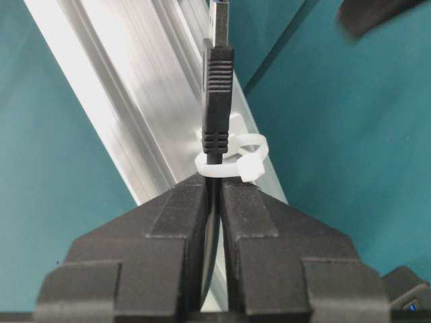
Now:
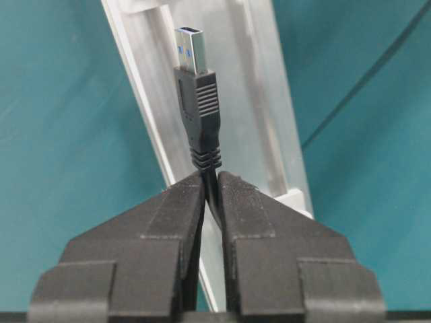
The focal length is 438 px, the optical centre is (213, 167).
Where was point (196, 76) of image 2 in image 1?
moved
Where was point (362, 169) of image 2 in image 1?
[319, 108]
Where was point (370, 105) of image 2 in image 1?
[312, 34]
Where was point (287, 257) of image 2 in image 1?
on the gripper
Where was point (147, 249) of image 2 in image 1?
on the gripper
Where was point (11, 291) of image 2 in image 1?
out of view
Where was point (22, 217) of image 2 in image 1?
out of view
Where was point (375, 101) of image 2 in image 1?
[317, 28]
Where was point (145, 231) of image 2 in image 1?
on the gripper
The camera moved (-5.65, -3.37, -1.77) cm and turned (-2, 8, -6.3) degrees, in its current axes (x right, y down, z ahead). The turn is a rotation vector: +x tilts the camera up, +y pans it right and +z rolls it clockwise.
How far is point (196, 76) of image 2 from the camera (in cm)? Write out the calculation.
In image 1: it moved, so can't triangulate
Depth ≈ 12.2 cm
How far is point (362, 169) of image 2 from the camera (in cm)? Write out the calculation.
In image 1: (319, 108)
Lens distortion: small
Corrected for the turn = (319, 108) rotated by (2, -8, 6.3) degrees = (263, 102)
Parallax in x = 263 - 362 = -99 px
Pixels from centre = 263 - 213 = 50 px
Depth = (focal length · move right - pixels from centre · move ahead) / parallax = (438 · (-5.65) - 50 · (-1.77)) / (-99) = (-2474.7 - (-88.5)) / (-99) = -2386.2 / (-99) = 24.1 cm
